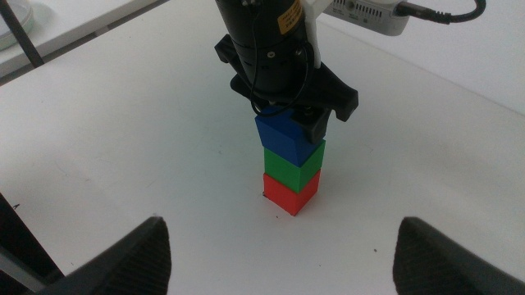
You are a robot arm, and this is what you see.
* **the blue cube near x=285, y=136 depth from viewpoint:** 35.2 cm
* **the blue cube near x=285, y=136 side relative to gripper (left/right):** right
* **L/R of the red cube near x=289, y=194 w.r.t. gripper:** right
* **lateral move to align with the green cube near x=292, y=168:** right: 2.4 cm
